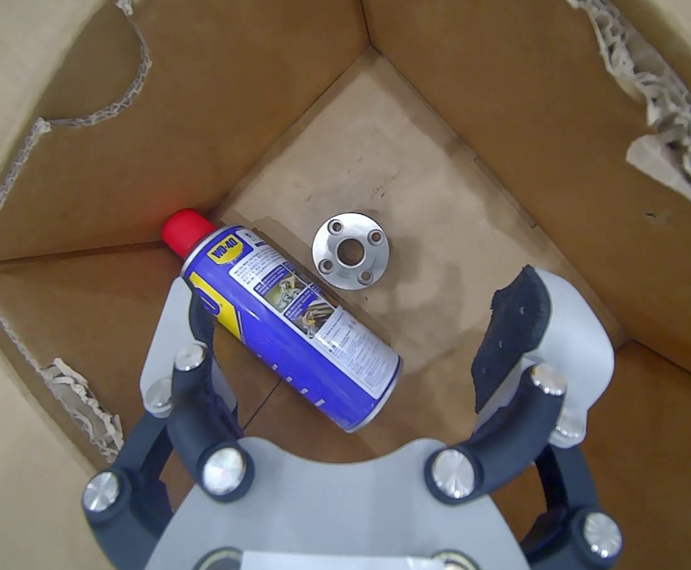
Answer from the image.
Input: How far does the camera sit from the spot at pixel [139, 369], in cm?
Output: 16.1
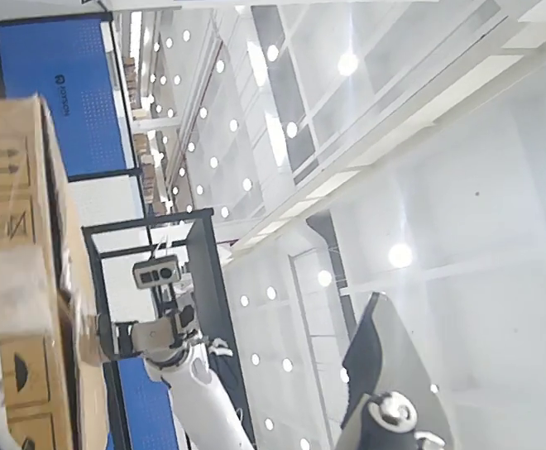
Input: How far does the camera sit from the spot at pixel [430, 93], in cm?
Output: 491.1
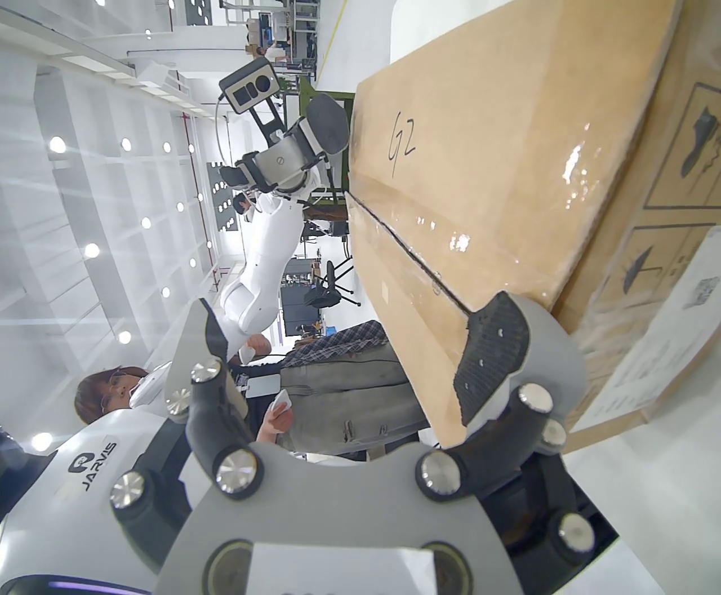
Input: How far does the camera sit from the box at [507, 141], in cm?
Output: 9.5
